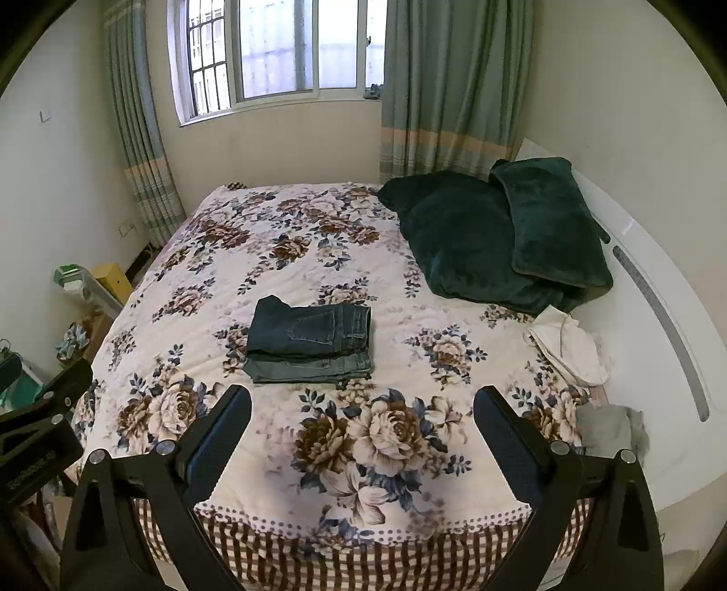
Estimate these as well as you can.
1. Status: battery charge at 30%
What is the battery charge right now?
30%
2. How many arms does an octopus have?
An octopus has eight arms.
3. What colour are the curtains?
Grey-green with an orange-tan band
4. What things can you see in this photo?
A bed with a floral cover, folded jeans, a dark green blanket or pillow, pale cloths, a white headboard, curtains, a window and the black gripper.
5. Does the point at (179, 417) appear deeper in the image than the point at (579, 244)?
No
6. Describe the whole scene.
A black gripper is held over a bed in a bedroom, with a flower-patterned cover and a checked edge. Folded denim lies in the middle of the bed, and dark green soft bedding and pale cloths are near the white headboard on the right. Behind the bed is a window with curtains, and some boxes and other items sit along the left side.
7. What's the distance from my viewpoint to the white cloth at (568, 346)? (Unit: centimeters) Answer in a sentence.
The camera sees the white cloth at (568, 346) at a depth of 76.3cm.
